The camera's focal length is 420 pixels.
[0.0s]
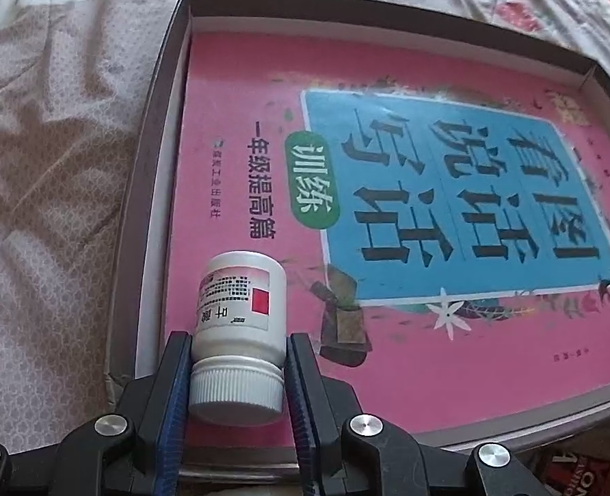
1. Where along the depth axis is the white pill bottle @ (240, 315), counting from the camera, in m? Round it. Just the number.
0.11
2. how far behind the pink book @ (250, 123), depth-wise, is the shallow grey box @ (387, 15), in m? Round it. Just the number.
0.04
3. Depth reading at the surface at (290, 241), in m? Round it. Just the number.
0.16
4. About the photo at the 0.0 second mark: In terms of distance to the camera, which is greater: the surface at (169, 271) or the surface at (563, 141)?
surface at (563, 141)
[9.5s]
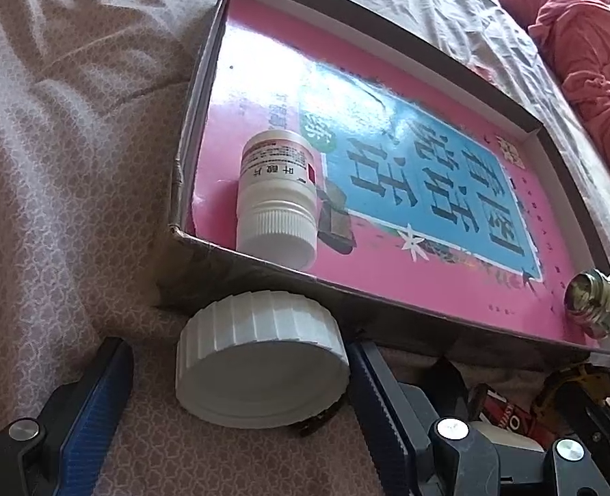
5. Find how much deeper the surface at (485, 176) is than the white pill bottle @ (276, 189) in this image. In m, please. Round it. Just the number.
0.14
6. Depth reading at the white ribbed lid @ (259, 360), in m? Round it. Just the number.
0.10
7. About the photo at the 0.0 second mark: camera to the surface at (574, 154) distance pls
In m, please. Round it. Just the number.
0.22
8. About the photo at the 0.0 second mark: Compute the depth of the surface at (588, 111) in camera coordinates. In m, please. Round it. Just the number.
0.25
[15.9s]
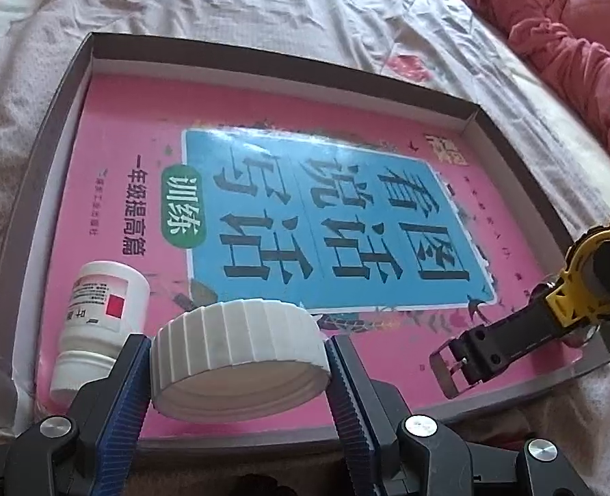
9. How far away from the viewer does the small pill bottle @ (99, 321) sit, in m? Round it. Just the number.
0.11
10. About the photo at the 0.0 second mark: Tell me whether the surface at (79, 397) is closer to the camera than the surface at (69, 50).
Yes.
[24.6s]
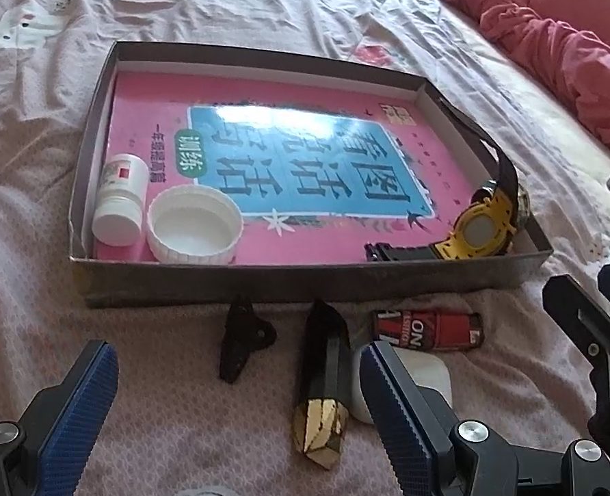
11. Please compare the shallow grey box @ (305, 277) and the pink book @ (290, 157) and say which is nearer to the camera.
shallow grey box
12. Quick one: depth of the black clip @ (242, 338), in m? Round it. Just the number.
0.20
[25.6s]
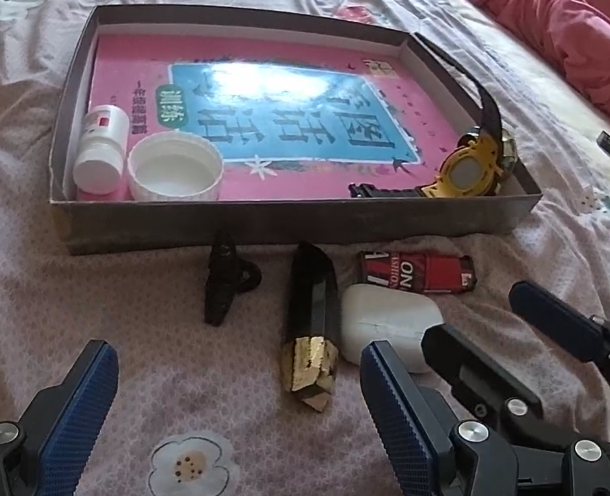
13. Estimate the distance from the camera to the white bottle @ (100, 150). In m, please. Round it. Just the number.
0.18
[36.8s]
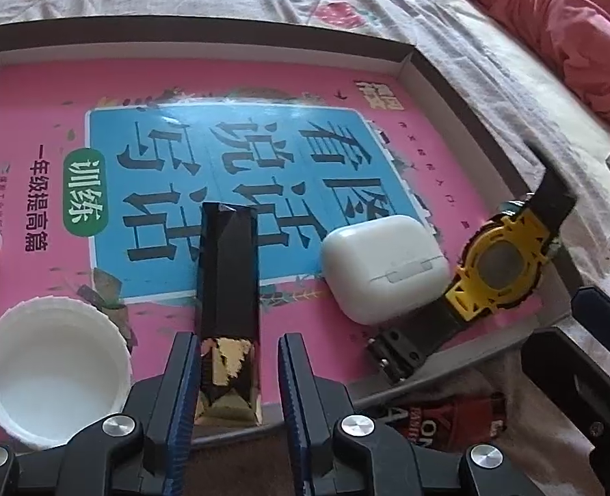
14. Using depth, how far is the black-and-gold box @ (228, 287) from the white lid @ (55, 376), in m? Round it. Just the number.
0.06
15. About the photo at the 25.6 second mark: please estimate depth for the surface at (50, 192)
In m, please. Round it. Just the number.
0.15
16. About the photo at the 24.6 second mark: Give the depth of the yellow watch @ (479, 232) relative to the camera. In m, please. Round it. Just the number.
0.26
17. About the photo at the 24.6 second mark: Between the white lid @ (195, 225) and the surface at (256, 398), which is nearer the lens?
surface at (256, 398)
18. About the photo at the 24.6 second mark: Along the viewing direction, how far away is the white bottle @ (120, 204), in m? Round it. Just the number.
0.19
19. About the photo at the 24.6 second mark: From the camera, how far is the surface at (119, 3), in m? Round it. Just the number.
0.40
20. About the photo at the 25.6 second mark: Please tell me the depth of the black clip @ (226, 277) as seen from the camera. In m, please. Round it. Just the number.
0.19
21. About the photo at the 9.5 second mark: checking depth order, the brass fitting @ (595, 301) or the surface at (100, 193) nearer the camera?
surface at (100, 193)
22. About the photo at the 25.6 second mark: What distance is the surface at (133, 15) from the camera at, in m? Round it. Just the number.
0.29
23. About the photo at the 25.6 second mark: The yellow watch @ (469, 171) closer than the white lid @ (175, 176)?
No.
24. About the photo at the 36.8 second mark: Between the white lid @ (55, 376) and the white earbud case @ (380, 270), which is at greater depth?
white earbud case
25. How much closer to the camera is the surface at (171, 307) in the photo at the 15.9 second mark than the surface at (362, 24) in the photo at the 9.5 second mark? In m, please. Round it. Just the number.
0.11
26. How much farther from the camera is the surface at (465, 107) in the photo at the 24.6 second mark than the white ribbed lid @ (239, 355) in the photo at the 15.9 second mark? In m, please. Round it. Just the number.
0.37
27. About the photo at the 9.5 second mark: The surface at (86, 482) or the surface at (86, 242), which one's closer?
surface at (86, 482)
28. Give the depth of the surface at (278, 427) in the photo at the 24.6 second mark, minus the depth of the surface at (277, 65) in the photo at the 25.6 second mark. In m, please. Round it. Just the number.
-0.14
